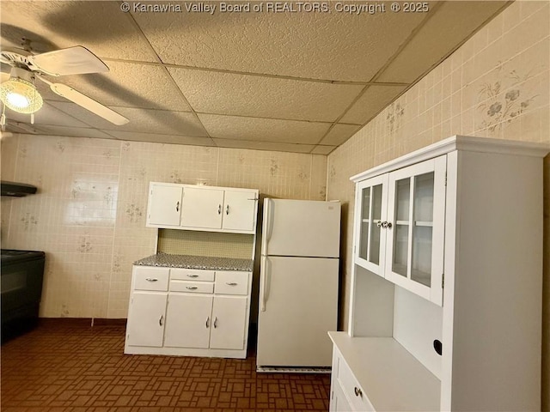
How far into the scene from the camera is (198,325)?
2590mm

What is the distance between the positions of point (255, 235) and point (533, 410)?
2.60 meters

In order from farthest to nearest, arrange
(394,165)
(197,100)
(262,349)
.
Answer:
(262,349)
(197,100)
(394,165)

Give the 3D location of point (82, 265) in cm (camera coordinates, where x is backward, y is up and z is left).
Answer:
(-312, -72, 232)

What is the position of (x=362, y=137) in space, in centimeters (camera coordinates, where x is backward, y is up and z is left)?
(-228, 60, -77)

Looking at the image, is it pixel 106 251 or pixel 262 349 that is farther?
pixel 106 251

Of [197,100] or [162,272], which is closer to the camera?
[197,100]

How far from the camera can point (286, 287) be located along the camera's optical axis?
8.10 ft

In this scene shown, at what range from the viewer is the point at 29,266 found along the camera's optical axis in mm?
2855

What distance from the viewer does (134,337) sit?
256cm

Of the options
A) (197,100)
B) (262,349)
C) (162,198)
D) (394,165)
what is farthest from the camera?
(162,198)

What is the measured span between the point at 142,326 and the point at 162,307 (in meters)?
0.27

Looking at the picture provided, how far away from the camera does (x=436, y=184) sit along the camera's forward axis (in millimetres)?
875

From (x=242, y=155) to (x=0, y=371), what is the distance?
10.0ft

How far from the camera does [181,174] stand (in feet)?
10.7

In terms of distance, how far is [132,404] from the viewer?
194 centimetres

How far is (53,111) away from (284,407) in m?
3.20

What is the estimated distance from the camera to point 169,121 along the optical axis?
7.98ft

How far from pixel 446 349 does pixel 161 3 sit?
1604mm

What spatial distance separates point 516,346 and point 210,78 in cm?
184

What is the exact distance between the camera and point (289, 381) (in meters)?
2.32

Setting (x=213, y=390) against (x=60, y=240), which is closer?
(x=213, y=390)

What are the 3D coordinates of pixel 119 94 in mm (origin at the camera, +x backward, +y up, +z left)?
(-1893, 814, 1135)
